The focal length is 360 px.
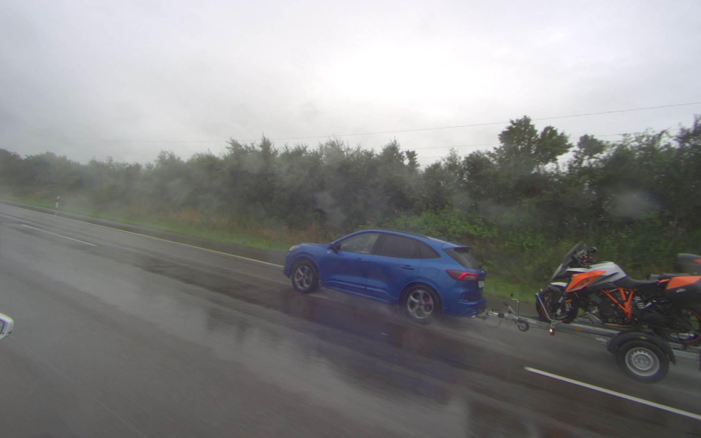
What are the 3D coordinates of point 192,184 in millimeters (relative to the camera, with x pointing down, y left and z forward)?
(-3679, 13683, 30873)

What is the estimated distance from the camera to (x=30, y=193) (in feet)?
133

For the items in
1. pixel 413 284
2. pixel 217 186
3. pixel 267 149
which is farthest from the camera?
pixel 217 186

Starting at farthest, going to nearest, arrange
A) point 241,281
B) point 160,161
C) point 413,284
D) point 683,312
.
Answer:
point 160,161, point 241,281, point 413,284, point 683,312

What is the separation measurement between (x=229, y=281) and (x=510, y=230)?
557 inches

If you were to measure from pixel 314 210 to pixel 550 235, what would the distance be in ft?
45.0

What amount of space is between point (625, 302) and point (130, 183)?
127 feet

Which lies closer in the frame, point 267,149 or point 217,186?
point 267,149

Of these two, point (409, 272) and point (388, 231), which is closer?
point (409, 272)

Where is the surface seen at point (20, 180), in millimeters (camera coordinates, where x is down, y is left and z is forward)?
(-5923, 41955, 45588)

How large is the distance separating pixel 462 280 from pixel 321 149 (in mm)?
20722

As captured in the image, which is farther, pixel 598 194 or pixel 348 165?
pixel 348 165

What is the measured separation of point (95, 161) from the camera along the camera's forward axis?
133 ft

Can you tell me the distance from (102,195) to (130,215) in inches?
294

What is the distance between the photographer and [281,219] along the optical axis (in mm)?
23361

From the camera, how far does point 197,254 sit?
483 inches

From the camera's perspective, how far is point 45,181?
43206 millimetres

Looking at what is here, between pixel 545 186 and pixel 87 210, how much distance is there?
3591 cm

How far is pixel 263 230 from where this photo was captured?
23.0 metres

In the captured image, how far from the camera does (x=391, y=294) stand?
6800 mm

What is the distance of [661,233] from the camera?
48.4 ft

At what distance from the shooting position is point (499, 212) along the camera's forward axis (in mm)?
18115

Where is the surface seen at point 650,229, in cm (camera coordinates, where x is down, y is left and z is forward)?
(4, -1246, 1502)
